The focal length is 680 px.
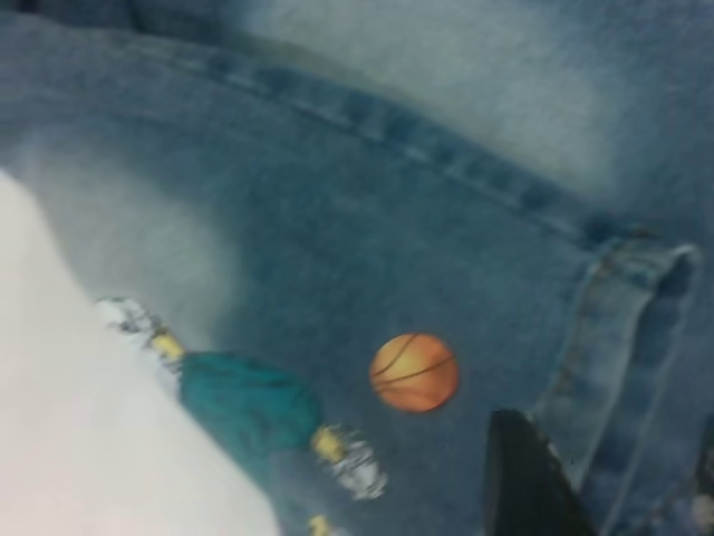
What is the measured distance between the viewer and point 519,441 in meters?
0.109

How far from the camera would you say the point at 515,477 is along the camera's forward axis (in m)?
0.098

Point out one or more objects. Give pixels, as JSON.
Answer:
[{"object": "orange basketball", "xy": [413, 372]}]

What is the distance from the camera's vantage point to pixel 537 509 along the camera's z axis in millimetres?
90

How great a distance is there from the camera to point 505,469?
0.334 ft
